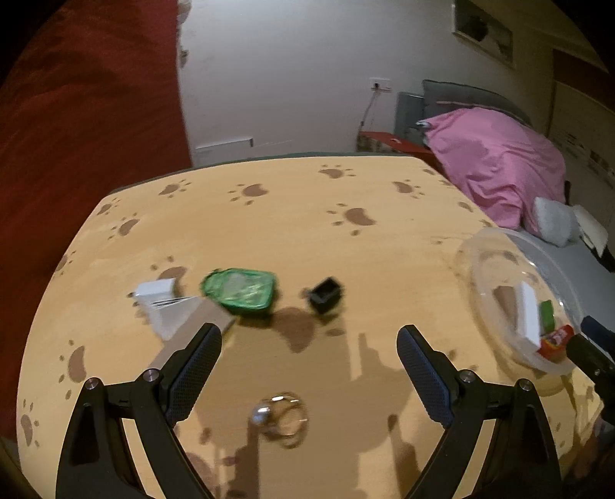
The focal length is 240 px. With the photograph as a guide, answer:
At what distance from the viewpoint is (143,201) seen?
0.35 meters

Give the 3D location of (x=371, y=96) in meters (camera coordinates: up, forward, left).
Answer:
(1.199, 1.384, -0.459)

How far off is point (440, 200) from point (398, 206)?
0.331 ft

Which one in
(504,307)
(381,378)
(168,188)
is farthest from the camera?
(168,188)

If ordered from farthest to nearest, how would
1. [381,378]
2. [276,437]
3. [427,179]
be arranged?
[427,179] > [381,378] > [276,437]

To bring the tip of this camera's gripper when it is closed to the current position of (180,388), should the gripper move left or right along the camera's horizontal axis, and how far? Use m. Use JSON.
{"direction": "left", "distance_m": 0.045}

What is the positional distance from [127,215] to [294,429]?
1.346ft

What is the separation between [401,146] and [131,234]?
4.779 feet

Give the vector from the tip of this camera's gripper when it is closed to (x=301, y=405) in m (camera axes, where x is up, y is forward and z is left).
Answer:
(-0.070, 0.019, 0.005)

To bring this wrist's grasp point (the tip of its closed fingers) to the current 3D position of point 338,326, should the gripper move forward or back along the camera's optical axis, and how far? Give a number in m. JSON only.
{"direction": "forward", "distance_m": 0.068}

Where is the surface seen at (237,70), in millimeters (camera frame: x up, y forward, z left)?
(1219, 1100, 451)

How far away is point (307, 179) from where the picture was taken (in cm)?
38.4

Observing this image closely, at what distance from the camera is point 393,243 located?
0.28m

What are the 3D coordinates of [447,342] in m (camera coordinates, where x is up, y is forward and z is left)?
(-0.076, 0.183, -0.128)

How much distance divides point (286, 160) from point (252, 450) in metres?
0.46

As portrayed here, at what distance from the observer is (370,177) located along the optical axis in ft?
1.32

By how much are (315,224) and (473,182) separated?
1179mm

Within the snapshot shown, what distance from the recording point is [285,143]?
1533 millimetres

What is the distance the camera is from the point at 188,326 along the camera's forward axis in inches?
6.35

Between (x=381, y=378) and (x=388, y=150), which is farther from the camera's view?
(x=388, y=150)

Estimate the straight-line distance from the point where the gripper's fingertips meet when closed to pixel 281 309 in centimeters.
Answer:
8.3

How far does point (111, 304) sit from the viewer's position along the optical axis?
198mm

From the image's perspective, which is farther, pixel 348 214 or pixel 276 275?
pixel 348 214

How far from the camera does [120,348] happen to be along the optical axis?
0.16m

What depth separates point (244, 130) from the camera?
1408 millimetres

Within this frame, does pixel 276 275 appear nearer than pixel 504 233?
Yes

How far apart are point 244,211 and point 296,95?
1442mm
